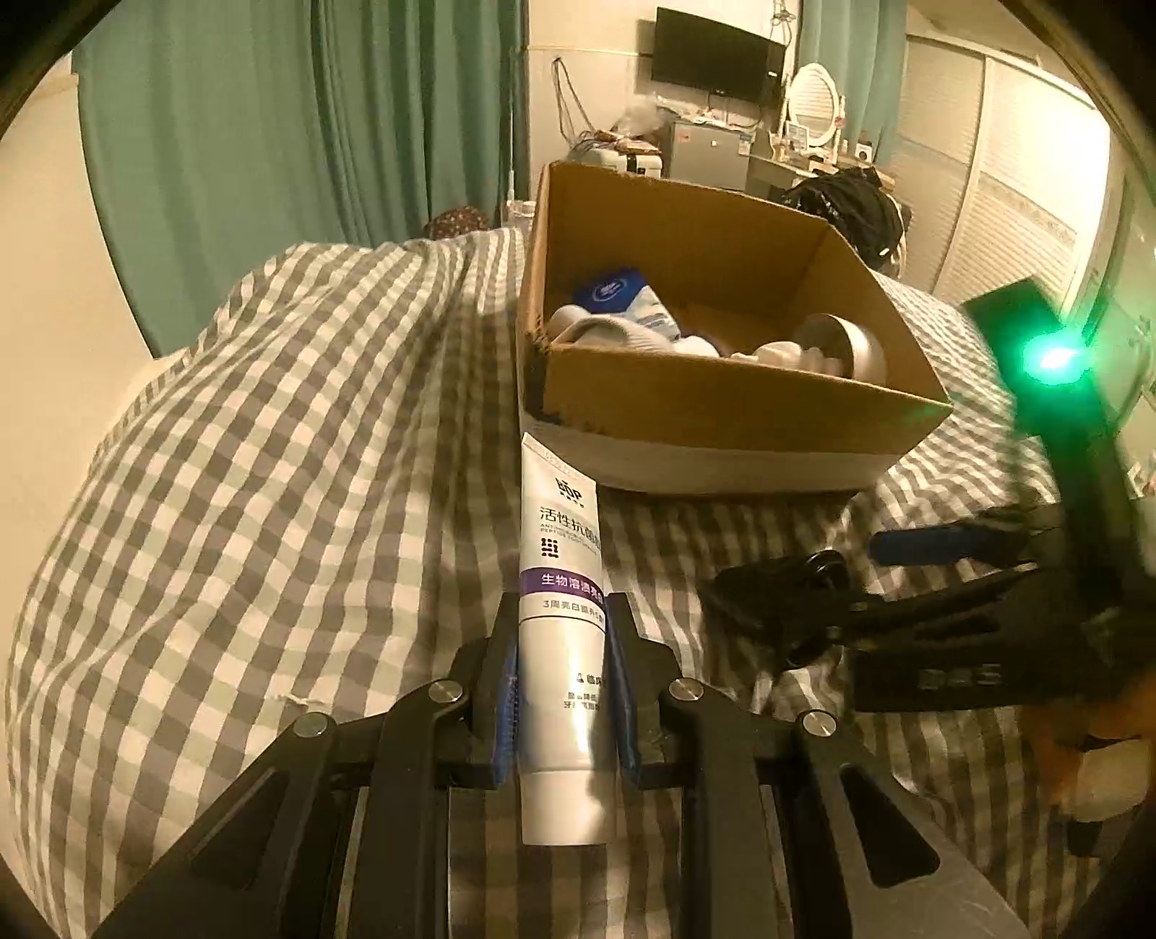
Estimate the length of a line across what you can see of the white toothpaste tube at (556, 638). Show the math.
Real size ~ 2.0 cm
Edges: (518, 640), (604, 637)
Size in the image = sqrt((604 - 518)**2 + (640 - 637)**2) = 86 px
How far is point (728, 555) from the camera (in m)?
0.208
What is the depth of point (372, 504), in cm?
17.1
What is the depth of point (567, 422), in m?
0.161
